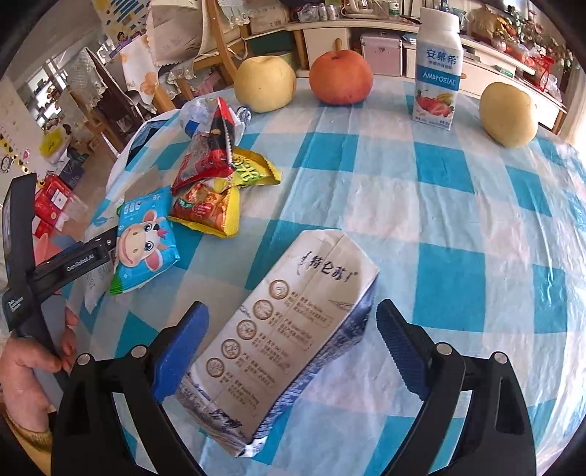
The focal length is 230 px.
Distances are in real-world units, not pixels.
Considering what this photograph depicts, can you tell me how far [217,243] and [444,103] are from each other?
256 millimetres

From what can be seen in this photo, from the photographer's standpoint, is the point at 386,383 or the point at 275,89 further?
the point at 275,89

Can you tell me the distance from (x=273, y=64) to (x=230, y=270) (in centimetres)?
23.1

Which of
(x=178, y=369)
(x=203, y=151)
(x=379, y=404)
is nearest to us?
(x=178, y=369)

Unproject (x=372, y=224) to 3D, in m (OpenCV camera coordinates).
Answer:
(0.055, -0.012, 0.152)

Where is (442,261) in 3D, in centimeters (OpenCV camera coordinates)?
(9.9, 1.3, 12.7)

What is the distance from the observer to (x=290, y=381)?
0.285 ft

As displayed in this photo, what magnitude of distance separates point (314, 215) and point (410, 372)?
4.88 inches

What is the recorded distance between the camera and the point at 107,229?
0.195 m

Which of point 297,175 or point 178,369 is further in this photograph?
point 297,175

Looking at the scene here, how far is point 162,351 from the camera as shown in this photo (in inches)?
2.65

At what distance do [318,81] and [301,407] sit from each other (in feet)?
0.977

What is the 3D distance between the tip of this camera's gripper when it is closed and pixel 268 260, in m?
0.041

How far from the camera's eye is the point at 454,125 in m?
0.185

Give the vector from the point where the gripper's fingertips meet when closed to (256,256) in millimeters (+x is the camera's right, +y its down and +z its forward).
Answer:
(-28, -27, 30)

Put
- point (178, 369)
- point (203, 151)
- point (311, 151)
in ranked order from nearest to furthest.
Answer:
1. point (178, 369)
2. point (203, 151)
3. point (311, 151)

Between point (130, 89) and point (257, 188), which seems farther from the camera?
point (130, 89)

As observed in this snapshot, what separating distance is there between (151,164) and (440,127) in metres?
0.382

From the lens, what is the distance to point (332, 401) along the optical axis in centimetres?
10.4

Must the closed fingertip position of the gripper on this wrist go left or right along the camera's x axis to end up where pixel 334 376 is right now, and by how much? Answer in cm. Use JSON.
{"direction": "right", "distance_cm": 2.1}

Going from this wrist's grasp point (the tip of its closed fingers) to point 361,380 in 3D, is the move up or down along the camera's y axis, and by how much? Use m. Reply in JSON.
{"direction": "down", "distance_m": 0.042}

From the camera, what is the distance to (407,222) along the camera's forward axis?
0.480ft

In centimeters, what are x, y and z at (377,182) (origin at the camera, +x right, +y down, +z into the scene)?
(6.6, -4.8, 16.8)

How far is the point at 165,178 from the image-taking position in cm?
24.0

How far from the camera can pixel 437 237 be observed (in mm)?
135

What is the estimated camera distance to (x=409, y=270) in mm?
130

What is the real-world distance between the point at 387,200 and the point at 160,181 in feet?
0.829
